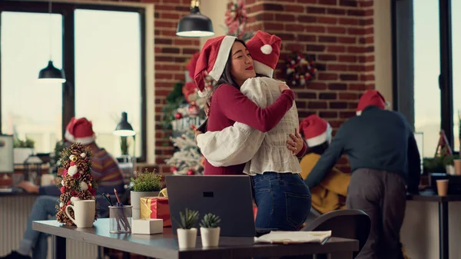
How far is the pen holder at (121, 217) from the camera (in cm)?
271.1
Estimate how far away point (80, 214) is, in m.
2.967
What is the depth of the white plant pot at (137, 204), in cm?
296.9
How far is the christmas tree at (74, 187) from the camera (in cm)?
311.7
